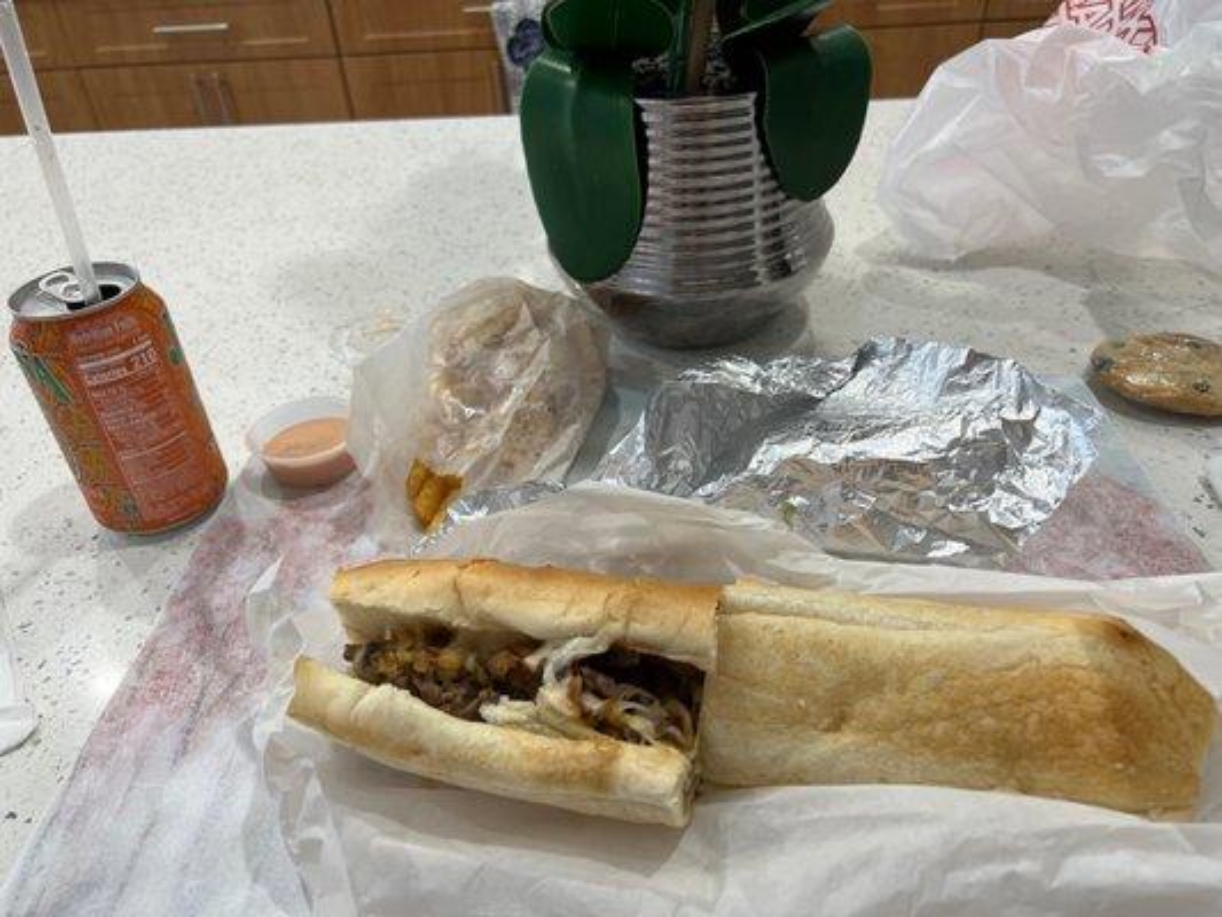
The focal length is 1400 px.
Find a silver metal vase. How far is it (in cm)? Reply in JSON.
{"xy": [711, 230], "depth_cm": 64.4}
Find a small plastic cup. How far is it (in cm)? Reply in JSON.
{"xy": [306, 464], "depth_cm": 64.2}
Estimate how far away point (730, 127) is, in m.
0.618
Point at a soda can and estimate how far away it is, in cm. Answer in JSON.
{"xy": [118, 400], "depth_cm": 57.3}
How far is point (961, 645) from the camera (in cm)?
49.2
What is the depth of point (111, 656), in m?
0.577
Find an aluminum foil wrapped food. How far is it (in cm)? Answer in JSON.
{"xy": [867, 450], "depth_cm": 59.1}
